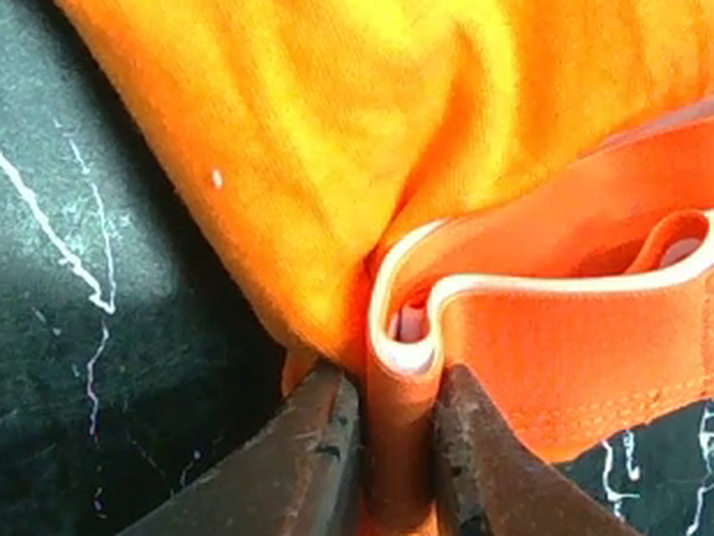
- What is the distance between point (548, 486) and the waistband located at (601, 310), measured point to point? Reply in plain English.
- Close to 5.0 cm.
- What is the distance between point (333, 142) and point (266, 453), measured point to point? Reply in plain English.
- Close to 4.1 cm.
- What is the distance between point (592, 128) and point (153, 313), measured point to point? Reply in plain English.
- Close to 6.6 cm.
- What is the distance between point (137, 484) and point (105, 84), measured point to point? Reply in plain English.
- Close to 5.5 cm.
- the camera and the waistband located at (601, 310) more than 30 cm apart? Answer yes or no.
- no
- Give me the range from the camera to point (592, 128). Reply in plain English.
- Somewhere near 14.0 cm.
